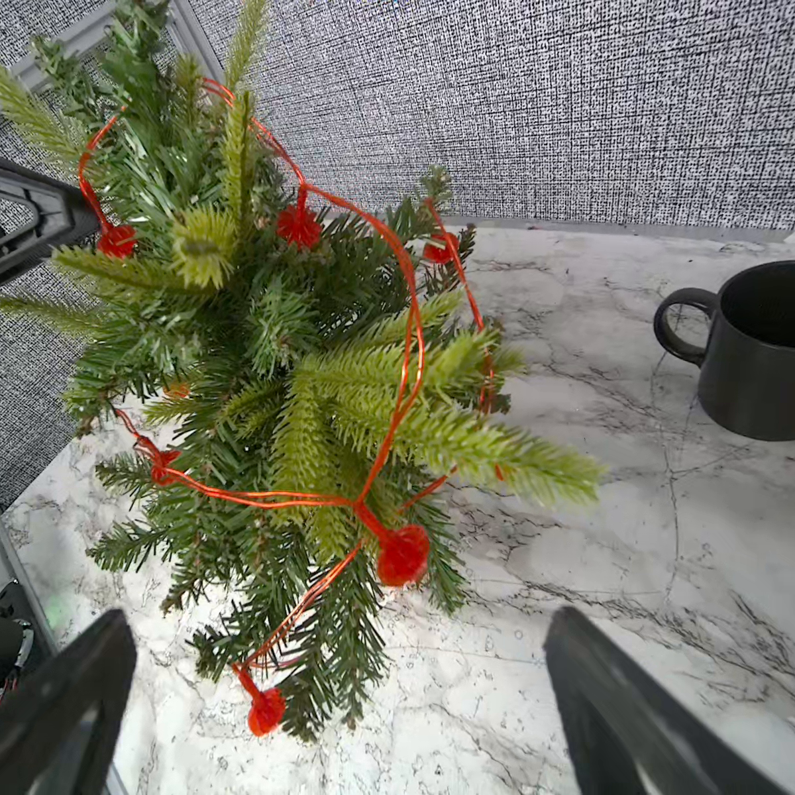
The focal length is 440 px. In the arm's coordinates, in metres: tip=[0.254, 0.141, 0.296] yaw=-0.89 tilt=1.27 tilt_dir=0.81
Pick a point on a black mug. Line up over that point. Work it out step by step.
Black mug: at (782, 359)
Spot straight below the gripper: (509, 785)
Gap right in the image ≈ 0.228 m
Gap up in the image ≈ 0.182 m
Image right, in the arm's axes = (cos(yaw), sin(yaw)) = (cos(-0.89), sin(-0.89)) = (0.629, -0.777)
Image up, in the arm's axes = (-sin(yaw), cos(yaw)) = (0.777, 0.629)
Move = gap right × image right + gap up × image up = 0.228 × (0.629, -0.777) + 0.182 × (0.777, 0.629) = (0.285, -0.063) m
New position = tip + move = (0.254, 0.141) + (0.285, -0.063) = (0.539, 0.078) m
Distance to move = √(0.285² + (-0.063)²) = 0.292 m
Already lined up (within 0.02 m)? 0.292 ≥ 0.02, so no
